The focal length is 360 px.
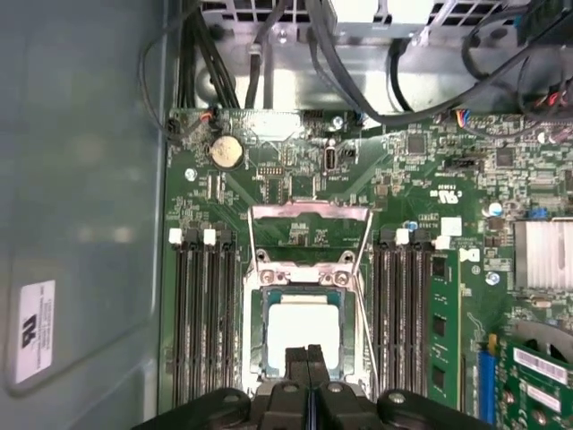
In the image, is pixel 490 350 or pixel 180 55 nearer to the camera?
pixel 490 350

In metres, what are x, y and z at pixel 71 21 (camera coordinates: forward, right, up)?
(0.132, -0.080, 0.074)

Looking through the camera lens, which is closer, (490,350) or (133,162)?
(133,162)

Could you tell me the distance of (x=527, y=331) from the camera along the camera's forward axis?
190 millimetres

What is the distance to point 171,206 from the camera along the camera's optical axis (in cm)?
22.8

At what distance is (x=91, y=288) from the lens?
150 mm

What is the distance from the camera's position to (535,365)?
0.590 ft

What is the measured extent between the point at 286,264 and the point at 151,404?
0.121 m

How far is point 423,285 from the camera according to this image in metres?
0.219

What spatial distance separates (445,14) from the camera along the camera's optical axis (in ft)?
0.751

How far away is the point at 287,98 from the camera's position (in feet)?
0.809

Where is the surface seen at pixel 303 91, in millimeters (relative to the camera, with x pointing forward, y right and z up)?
(247, 13, 88)

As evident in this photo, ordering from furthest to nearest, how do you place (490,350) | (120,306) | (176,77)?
(176,77) > (490,350) > (120,306)

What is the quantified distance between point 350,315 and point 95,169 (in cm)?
16.3

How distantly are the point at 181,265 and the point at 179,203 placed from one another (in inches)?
1.56

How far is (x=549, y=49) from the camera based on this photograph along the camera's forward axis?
0.751 ft

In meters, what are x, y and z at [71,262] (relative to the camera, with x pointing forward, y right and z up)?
(0.135, -0.082, -0.017)

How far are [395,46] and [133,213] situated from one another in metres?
0.202

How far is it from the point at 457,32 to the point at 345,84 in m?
0.124

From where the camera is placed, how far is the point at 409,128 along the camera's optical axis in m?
0.231

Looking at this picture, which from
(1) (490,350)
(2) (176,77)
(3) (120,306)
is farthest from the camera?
(2) (176,77)

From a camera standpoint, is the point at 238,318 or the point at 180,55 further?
the point at 180,55

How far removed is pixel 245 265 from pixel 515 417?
6.86 inches
